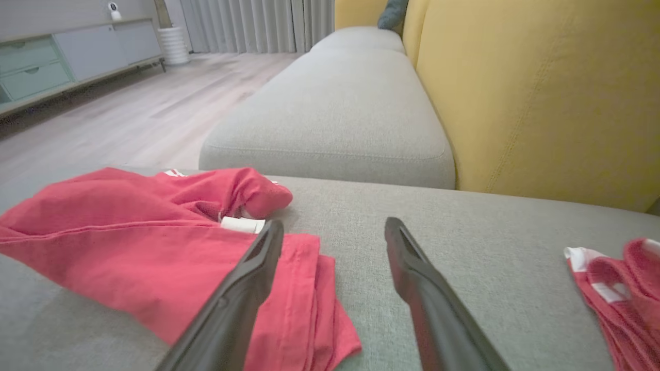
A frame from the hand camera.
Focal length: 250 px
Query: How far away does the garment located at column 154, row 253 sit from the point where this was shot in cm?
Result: 18.4
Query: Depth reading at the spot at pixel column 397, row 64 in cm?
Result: 102.4
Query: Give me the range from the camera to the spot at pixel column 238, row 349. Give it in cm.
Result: 6.5
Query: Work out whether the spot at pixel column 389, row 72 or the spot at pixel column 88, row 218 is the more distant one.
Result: spot at pixel column 389, row 72
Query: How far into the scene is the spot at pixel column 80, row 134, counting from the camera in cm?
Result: 142.6
